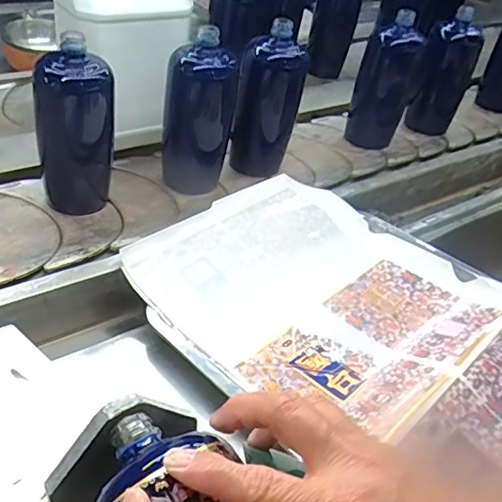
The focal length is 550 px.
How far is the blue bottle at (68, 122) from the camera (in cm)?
60.7
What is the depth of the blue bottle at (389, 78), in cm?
85.2
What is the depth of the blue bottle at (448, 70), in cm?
90.3
